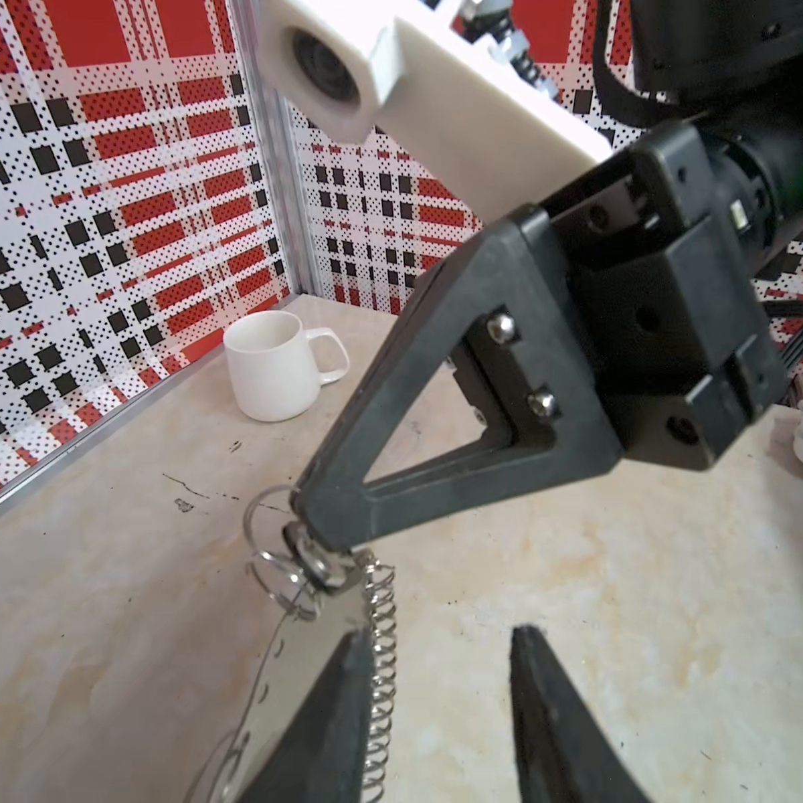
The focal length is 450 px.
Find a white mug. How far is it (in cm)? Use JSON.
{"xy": [268, 369], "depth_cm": 46.3}
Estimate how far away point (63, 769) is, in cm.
27.4
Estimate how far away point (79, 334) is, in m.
0.506
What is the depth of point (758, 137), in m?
0.138
